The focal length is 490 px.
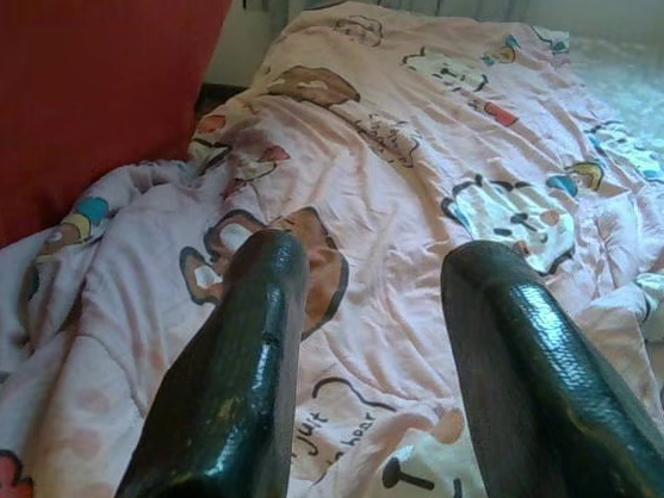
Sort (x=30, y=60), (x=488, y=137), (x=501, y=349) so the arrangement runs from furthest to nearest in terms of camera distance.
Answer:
1. (x=488, y=137)
2. (x=30, y=60)
3. (x=501, y=349)

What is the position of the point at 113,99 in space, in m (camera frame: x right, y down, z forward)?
(-0.220, -0.151, 0.478)

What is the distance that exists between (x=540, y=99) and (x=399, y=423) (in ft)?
2.712

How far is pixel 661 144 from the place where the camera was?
0.895 meters

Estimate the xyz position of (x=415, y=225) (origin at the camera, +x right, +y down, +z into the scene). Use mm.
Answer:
(104, -29, 597)

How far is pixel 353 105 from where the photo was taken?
0.816 m

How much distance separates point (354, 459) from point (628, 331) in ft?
0.801

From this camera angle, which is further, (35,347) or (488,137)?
(488,137)

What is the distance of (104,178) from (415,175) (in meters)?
0.402

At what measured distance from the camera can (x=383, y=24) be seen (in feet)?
3.725

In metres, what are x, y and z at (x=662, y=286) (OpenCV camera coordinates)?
(0.321, 0.037, 0.456)

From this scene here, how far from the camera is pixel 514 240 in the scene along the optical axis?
1.984 ft

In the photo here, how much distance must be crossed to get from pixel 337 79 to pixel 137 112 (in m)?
0.467

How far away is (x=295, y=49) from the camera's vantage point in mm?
1032

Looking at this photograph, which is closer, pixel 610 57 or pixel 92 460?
pixel 92 460

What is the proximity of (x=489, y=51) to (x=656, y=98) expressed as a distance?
392 mm

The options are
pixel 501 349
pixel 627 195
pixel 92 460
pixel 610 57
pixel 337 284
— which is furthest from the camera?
pixel 610 57

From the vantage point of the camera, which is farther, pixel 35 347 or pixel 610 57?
pixel 610 57

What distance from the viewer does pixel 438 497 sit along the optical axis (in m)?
0.290

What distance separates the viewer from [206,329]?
70mm

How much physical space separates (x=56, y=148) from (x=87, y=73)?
7.5 centimetres

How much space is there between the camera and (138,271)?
0.424 m

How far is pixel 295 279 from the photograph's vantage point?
3.42 inches
